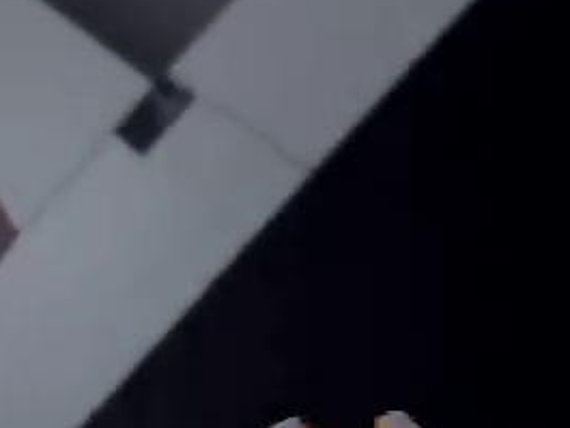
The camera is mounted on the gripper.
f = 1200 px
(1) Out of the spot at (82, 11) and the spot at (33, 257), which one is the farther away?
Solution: spot at (82, 11)
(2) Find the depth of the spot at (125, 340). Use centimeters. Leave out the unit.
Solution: 59.8
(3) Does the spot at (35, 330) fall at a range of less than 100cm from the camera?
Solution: yes
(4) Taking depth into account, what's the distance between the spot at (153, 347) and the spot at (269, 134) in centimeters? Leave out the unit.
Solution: 13.8
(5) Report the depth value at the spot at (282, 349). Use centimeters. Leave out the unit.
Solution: 52.0
